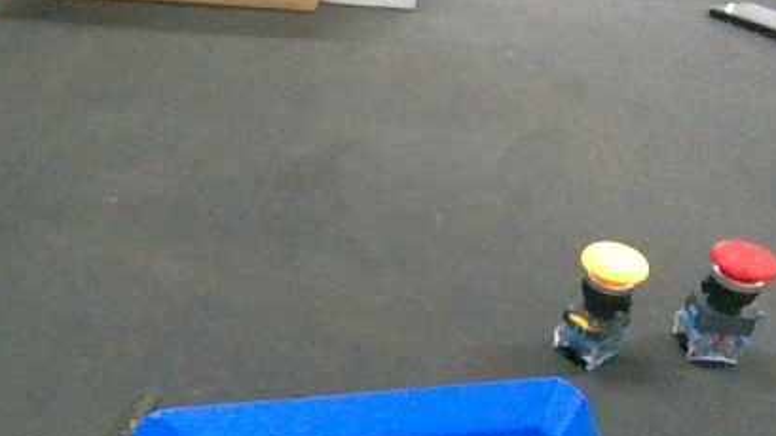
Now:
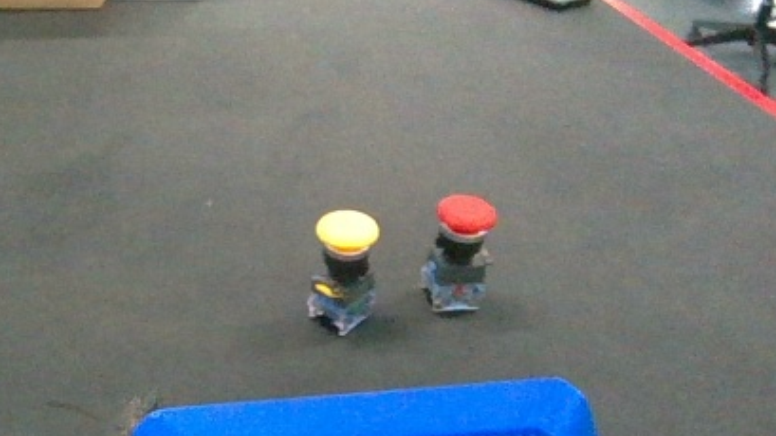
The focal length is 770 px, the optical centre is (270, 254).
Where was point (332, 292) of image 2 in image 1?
[589, 325]
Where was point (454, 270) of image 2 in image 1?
[721, 319]
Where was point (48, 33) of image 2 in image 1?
[265, 31]
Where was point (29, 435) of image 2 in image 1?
hidden
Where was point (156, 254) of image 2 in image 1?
[389, 262]
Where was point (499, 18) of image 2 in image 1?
[734, 51]
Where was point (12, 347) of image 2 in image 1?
[256, 336]
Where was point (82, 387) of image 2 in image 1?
[326, 385]
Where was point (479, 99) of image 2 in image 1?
[717, 136]
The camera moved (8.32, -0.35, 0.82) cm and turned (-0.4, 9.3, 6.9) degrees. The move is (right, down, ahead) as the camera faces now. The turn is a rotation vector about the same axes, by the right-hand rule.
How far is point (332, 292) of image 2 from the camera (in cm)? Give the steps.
Same point in image 1: (589, 325)
Lens distortion: small
Without the rotation = (589, 325) rotated by (0.4, -9.3, -6.9) degrees = (456, 287)
Parallax in x = 456 - 332 = 124 px
Pixels from centre = 456 - 270 = 186 px
Depth = (focal length * move right - pixels from centre * move ahead) / parallax = (770 * 8.32 - 186 * 0.82) / 124 = (6406.4 - 152.52) / 124 = 6253.88 / 124 = 50.4 cm
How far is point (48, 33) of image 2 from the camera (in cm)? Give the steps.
Same point in image 1: (265, 31)
Lens distortion: small
Without the rotation = (265, 31) rotated by (0.4, -9.3, -6.9) degrees = (111, 31)
Parallax in x = 111 - 48 = 63 px
Pixels from centre = 111 - 270 = -159 px
Depth = (focal length * move right - pixels from centre * move ahead) / parallax = (770 * 8.32 - (-159) * 0.82) / 63 = (6406.4 - (-130.38)) / 63 = 6536.78 / 63 = 103.8 cm
